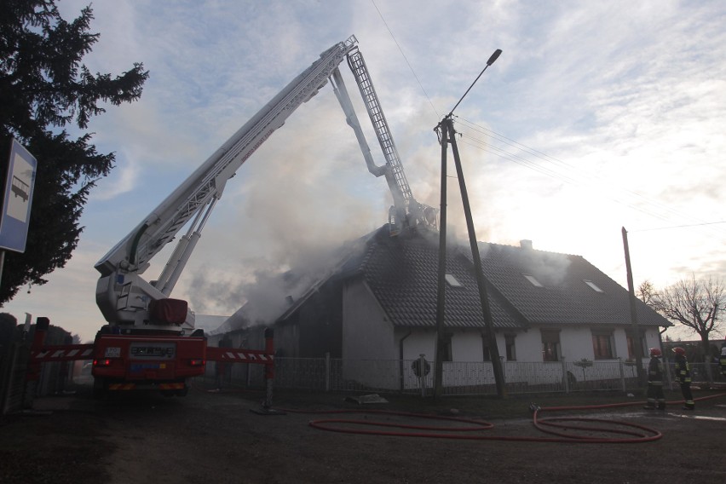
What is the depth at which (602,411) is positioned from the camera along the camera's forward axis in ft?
39.2

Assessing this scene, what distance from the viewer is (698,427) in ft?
30.3

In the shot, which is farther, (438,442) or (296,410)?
(296,410)

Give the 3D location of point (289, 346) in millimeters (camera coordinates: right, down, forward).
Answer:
(-3324, 4707, 20625)

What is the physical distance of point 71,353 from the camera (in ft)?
30.7

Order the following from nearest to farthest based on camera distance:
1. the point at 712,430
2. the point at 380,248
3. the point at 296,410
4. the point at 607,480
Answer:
the point at 607,480 → the point at 712,430 → the point at 296,410 → the point at 380,248

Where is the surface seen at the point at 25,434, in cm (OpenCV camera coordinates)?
(-470, 267, 636)

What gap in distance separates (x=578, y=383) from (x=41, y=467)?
694 inches

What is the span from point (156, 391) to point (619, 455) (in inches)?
340

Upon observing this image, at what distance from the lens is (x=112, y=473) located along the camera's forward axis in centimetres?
477

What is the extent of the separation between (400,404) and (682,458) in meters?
7.07

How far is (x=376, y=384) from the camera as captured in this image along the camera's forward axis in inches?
604

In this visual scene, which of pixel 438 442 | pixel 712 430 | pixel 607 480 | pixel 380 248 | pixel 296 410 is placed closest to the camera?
pixel 607 480

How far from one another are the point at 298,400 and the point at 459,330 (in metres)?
7.04

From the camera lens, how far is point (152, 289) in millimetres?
10641

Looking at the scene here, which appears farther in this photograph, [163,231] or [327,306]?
[327,306]

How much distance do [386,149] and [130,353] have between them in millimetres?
12439

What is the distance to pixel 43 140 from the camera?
32.4 feet

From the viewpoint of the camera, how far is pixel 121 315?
10000mm

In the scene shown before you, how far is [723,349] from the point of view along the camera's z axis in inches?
524

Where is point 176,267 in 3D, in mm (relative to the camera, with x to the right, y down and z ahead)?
(-4707, 657, 11562)

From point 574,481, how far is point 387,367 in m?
10.2
